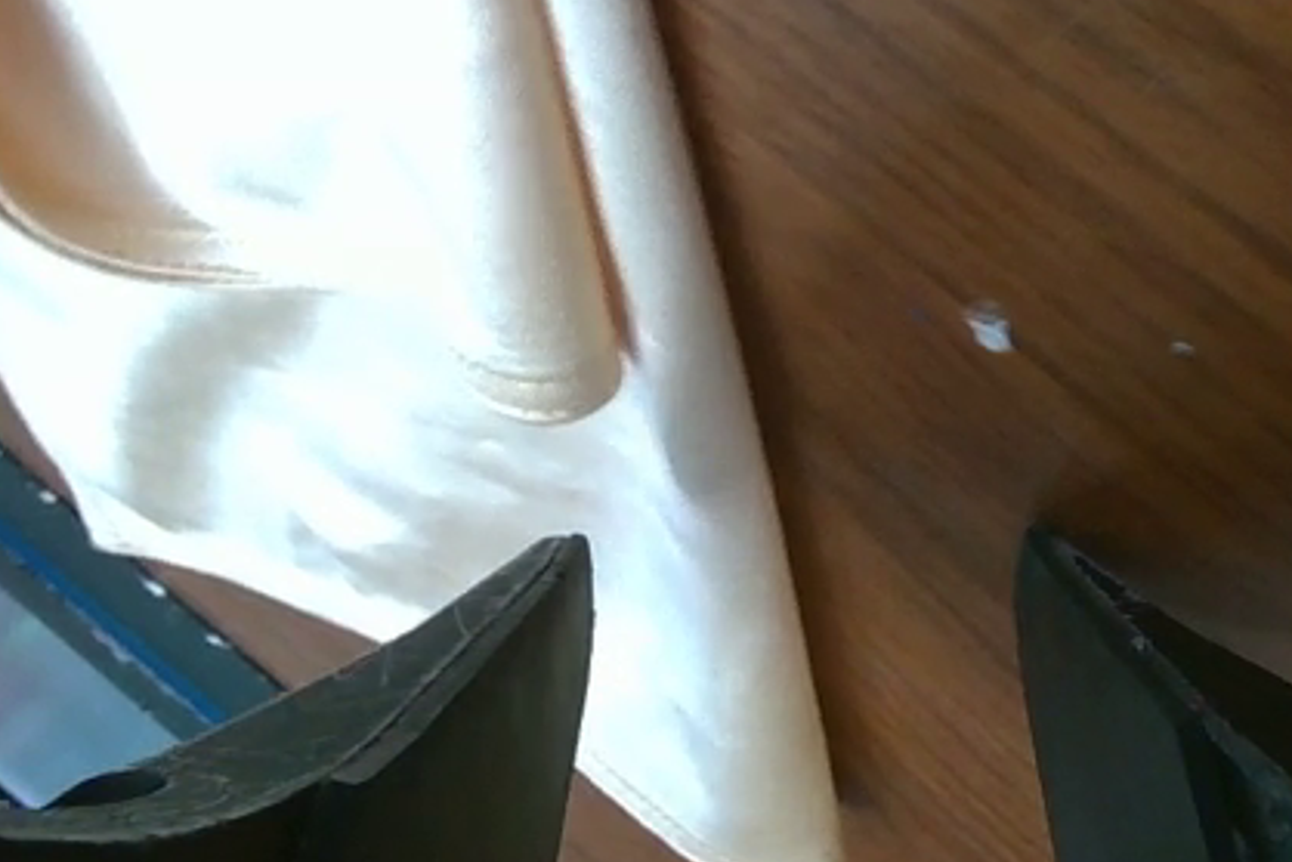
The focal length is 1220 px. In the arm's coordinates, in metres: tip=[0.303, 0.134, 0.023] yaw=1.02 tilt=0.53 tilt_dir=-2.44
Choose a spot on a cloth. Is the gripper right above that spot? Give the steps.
Cloth: at (227, 38)
Going straight down, the gripper lands at: (859, 483)
Offset right in the image ≈ -0.097 m
Offset up in the image ≈ 0.041 m
Image right, in the arm's axes = (cos(yaw), sin(yaw)) = (cos(1.02), sin(1.02)) = (0.523, 0.852)
Image up, in the arm's axes = (-sin(yaw), cos(yaw)) = (-0.852, 0.523)
Move = offset right × image right + offset up × image up = -0.097 × (0.523, 0.852) + 0.041 × (-0.852, 0.523) = (-0.086, -0.061) m
New position = tip + move = (0.303, 0.134) + (-0.086, -0.061) = (0.217, 0.073) m
Length of the move = √((-0.086)² + (-0.061)²) = 0.105 m
Lined up (within 0.02 m)? 0.105 ≥ 0.02, so no
